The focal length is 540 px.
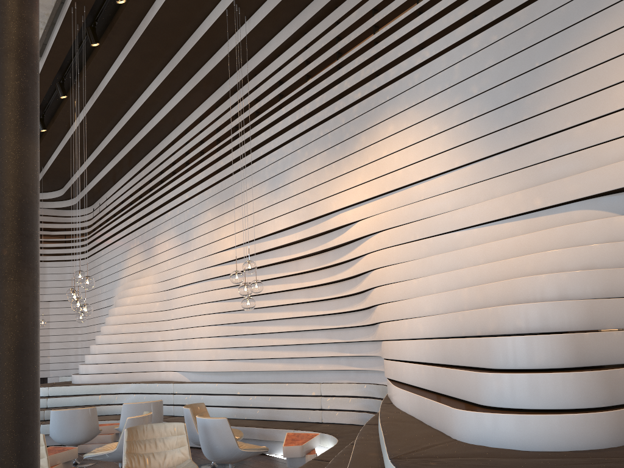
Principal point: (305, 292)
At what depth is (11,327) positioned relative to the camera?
2.62m

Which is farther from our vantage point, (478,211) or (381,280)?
(381,280)

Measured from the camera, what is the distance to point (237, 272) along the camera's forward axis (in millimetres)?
6251

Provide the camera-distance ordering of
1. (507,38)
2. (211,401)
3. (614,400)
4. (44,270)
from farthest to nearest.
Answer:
(44,270) > (211,401) > (507,38) > (614,400)

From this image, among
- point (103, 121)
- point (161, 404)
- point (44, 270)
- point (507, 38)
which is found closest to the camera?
point (507, 38)

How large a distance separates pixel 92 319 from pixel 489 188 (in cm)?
1148

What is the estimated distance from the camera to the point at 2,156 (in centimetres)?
268

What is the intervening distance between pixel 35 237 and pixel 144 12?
5.62m

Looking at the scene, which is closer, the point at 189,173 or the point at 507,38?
the point at 507,38

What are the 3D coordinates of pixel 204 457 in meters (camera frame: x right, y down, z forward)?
(-1.35, 2.21, 7.17)

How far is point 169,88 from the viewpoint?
8534 millimetres

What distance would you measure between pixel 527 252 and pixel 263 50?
4.90 metres

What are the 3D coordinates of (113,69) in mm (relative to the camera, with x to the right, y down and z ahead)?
(-2990, -3461, 8362)

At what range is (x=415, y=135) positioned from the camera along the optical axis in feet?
16.3

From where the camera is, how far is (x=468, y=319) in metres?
3.59

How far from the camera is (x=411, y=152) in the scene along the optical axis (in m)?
5.01

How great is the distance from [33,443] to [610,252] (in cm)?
344

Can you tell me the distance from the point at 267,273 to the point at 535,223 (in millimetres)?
3999

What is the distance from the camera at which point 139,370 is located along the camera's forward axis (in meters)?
9.72

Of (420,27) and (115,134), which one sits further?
(115,134)

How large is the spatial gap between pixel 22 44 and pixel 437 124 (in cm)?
330

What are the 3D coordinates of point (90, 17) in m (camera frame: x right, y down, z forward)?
(-2.98, -3.80, 7.45)

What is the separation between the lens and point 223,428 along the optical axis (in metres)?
5.33
